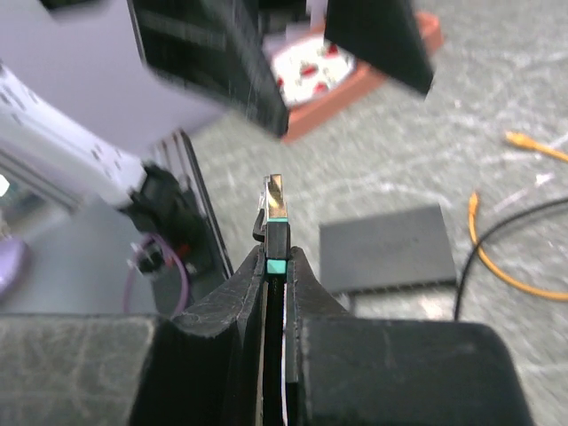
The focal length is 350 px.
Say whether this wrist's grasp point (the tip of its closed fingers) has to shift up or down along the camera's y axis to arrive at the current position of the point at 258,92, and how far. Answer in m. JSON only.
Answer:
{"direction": "up", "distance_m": 0.060}

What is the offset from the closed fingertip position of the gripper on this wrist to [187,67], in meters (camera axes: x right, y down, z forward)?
(-0.040, -0.082, 0.004)

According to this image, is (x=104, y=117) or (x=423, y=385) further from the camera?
(x=104, y=117)

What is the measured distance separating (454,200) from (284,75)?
43.4cm

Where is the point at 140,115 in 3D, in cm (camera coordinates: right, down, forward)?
(-32.2, -20.5, 74.6)

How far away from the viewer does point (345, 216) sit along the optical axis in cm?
51.1

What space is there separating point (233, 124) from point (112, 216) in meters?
0.318

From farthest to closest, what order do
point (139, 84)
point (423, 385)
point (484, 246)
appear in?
point (139, 84) > point (484, 246) > point (423, 385)

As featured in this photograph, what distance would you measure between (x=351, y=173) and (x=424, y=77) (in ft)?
1.302

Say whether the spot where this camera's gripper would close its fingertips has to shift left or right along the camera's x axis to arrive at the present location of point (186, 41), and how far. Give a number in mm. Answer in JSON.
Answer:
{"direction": "left", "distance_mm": 39}

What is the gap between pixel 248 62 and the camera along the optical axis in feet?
0.393

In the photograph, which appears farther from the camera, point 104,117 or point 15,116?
point 104,117

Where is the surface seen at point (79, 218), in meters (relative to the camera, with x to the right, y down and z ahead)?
(-0.468, 0.017, 0.767)

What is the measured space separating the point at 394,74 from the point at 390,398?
6.46 inches

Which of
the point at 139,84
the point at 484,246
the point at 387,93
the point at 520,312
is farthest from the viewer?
the point at 139,84

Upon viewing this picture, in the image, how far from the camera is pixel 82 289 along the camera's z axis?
638mm

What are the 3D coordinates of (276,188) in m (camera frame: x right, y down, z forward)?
(-0.006, -0.009, 0.143)

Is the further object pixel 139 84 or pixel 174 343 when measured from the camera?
pixel 139 84

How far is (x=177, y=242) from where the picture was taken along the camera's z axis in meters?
0.573

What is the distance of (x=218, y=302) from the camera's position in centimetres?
8.6

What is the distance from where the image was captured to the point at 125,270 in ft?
2.037

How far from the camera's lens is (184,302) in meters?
0.526

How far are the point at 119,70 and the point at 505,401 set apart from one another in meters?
0.785

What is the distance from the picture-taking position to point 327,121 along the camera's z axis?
0.636m

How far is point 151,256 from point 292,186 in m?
0.269

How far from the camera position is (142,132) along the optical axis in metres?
0.775

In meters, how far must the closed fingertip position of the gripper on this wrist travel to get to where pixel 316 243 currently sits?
0.360
